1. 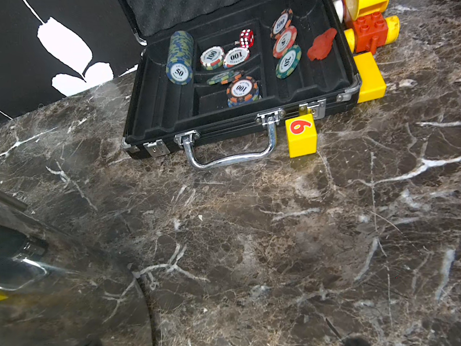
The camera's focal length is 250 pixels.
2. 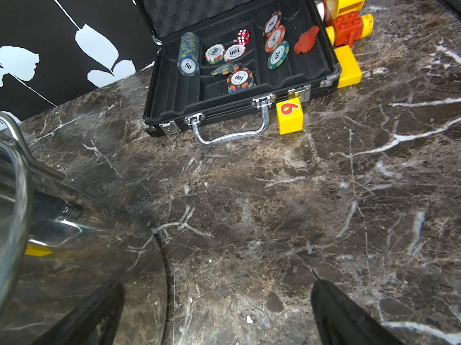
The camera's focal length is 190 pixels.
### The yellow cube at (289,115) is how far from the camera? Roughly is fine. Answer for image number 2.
The z-distance from the camera to the yellow cube at (289,115) is 23cm.

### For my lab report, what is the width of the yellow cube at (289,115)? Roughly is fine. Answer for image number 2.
The breadth of the yellow cube at (289,115) is about 3cm.

